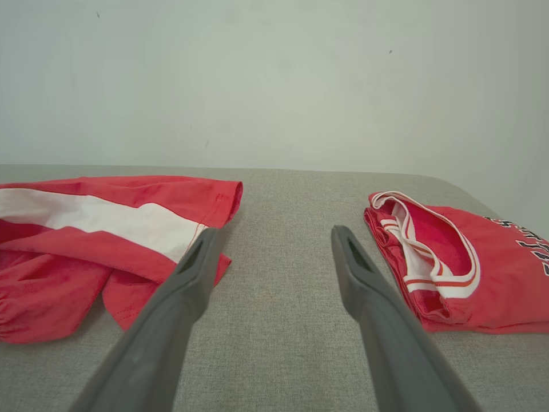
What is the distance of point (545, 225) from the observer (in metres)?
0.74

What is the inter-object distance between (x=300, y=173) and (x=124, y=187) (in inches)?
11.55

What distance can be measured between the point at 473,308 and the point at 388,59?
1.798 feet

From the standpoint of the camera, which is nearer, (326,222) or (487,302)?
(487,302)

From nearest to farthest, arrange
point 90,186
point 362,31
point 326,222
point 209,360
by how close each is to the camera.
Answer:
point 209,360 → point 90,186 → point 326,222 → point 362,31

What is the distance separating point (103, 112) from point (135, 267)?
0.56 metres

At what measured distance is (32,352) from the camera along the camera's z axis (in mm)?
189

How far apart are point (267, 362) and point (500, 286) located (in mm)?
194

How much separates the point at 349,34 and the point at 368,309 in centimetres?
62.4

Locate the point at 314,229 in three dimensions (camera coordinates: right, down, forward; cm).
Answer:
(4.6, 2.6, 31.6)

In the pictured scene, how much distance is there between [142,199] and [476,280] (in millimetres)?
286

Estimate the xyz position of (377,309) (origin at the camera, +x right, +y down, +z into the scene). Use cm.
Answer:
(2.8, 2.8, 7.2)

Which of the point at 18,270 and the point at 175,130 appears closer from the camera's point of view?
the point at 18,270

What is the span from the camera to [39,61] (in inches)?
23.18

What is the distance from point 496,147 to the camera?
0.65 metres

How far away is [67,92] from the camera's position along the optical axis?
24.13 inches

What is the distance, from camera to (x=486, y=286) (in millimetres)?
211

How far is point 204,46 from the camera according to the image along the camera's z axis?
57.8 cm

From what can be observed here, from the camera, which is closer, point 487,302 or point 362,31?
point 487,302

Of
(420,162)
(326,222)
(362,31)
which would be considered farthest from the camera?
(420,162)

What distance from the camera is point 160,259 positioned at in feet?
0.68

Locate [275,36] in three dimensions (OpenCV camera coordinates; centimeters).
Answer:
(0.3, -33.1, 57.0)

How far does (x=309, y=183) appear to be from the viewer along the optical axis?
44.1 cm
